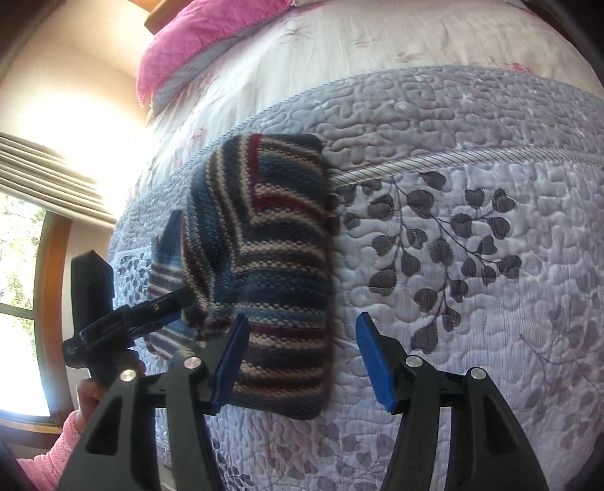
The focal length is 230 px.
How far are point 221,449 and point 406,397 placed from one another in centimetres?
36.3

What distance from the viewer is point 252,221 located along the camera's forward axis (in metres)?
0.192

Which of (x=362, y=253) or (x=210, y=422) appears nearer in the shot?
(x=362, y=253)

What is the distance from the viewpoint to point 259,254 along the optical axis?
18.7cm

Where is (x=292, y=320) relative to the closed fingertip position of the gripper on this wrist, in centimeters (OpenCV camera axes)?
(-0.8, 1.2, 4.2)

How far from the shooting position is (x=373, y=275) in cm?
20.2

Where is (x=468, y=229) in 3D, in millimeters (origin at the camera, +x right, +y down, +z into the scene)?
(147, -25, 165)

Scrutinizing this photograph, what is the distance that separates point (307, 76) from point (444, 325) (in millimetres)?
383

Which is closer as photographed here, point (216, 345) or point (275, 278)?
point (216, 345)

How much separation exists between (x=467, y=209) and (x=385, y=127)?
121 millimetres

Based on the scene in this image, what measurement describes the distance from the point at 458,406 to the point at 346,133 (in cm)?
26.5

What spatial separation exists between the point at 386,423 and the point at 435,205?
207 millimetres

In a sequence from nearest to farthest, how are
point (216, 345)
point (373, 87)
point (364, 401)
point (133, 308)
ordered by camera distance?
point (216, 345), point (133, 308), point (364, 401), point (373, 87)

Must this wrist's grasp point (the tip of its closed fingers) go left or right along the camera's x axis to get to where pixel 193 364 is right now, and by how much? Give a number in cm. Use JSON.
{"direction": "left", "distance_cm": 4.1}

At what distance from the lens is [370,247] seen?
0.208 m

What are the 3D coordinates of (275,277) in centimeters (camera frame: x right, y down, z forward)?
(-2.1, 1.6, 17.8)

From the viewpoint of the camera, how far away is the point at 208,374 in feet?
0.234

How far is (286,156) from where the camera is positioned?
0.195 meters

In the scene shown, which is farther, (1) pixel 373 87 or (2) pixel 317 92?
(2) pixel 317 92

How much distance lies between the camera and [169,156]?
1.547 ft

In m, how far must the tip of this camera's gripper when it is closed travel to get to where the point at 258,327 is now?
0.056

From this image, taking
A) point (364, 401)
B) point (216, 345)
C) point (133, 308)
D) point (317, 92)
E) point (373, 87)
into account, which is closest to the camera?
point (216, 345)

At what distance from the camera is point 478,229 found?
0.160 m

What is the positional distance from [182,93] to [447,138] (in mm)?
810

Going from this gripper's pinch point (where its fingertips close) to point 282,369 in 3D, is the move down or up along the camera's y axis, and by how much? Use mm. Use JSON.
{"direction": "down", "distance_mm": 50}

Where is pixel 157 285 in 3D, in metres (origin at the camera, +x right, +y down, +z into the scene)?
(-0.271, 0.053, 0.372)

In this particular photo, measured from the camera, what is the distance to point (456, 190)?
173 mm
